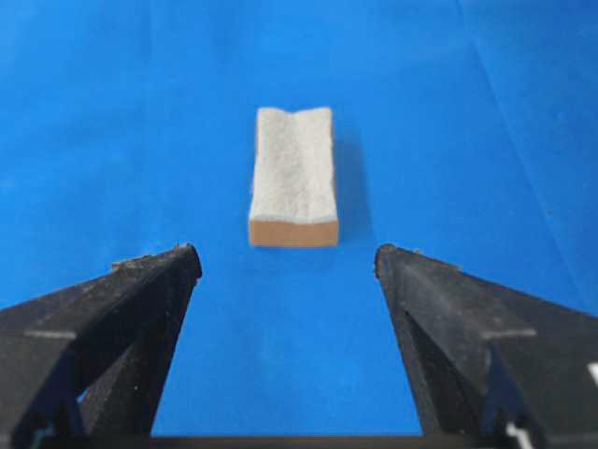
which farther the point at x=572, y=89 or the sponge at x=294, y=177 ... point at x=572, y=89
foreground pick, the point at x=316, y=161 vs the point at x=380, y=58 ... point at x=316, y=161
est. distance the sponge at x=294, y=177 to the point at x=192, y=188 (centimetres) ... 8
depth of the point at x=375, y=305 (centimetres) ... 37
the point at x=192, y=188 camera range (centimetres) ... 44
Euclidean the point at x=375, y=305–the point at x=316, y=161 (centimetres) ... 11
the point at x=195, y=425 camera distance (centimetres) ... 33
